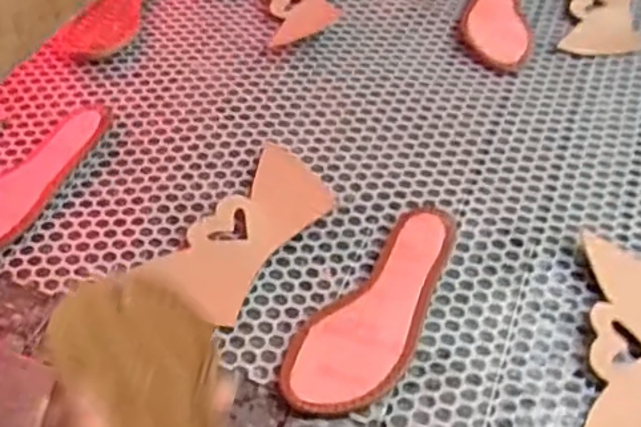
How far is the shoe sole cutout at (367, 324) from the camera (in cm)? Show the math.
Endpoints: (454, 223), (288, 405)
Physical size: about 19.0 cm
Size in the image = sqrt((454 - 288)^2 + (405 - 223)^2) = 246 px
Focal length: about 760 px
Depth = focal length * physical size / size in the image = 760 * 19.0 / 246 = 58.7 cm
